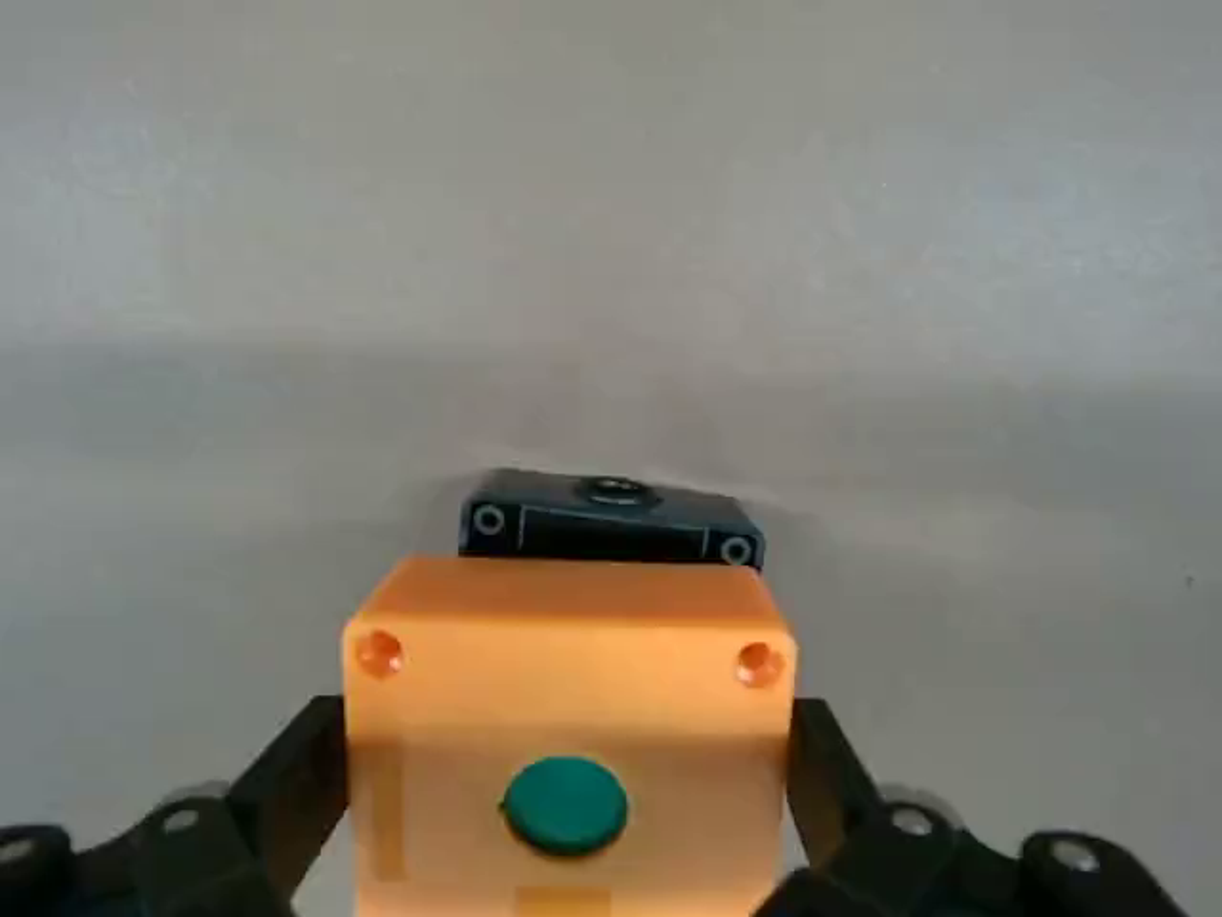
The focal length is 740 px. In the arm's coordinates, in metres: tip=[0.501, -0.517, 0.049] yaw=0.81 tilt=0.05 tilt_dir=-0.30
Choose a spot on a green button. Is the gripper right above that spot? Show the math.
Green button: pixel (564, 807)
Going straight down, the gripper lands at: (575, 709)
Gap right in the picture ≈ -0.001 m
Gap up in the picture ≈ -0.004 m
Picture right, in the arm's axes = (cos(yaw), sin(yaw)) = (cos(0.81), sin(0.81)) = (0.689, 0.724)
Picture up, in the arm's axes = (-sin(yaw), cos(yaw)) = (-0.724, 0.689)
Move = gap right × picture right + gap up × picture up = -0.001 × (0.689, 0.724) + (-0.004) × (-0.724, 0.689) = (0.002, -0.003) m
Goal = tip + move = (0.501, -0.517) + (0.002, -0.003) = (0.503, -0.520) m
Distance to move = √(0.002² + (-0.003)²) = 0.004 m
Lined up (within 0.02 m)? 0.004 < 0.02, so yes
